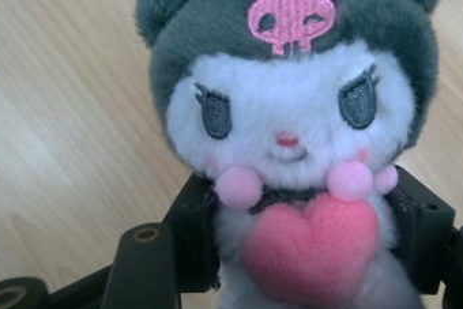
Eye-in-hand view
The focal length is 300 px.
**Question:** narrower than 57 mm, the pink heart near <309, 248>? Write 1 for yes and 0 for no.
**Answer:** 1

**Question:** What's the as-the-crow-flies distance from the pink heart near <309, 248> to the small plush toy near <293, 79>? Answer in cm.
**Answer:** roughly 3.7 cm

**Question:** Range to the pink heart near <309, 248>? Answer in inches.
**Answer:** roughly 2.6 in

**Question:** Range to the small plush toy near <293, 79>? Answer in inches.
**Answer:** roughly 2.5 in

